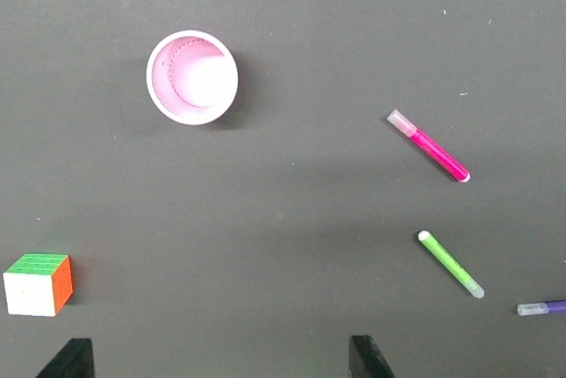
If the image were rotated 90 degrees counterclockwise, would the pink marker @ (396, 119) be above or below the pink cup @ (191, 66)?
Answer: Above.
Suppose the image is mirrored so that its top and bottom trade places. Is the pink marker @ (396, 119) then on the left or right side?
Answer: Right.
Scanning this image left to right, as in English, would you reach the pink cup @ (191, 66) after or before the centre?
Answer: Before.
